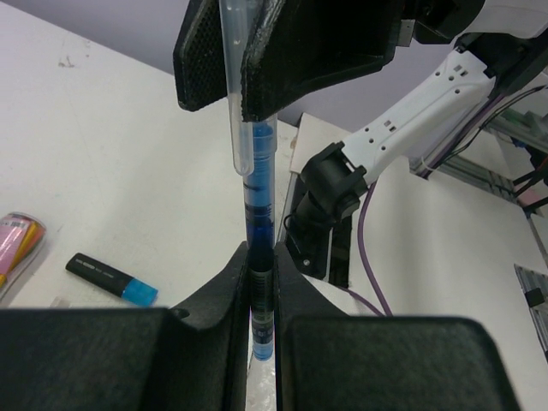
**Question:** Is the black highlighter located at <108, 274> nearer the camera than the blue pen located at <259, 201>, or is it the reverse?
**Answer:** blue pen

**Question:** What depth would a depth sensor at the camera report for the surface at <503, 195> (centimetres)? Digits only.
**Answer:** 86.4

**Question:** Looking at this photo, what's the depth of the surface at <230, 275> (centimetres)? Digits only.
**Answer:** 10.7

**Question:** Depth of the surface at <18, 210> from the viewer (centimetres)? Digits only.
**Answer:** 40.5

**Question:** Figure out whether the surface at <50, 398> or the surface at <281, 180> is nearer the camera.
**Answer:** surface at <50, 398>

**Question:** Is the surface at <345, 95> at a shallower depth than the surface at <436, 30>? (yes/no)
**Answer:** no

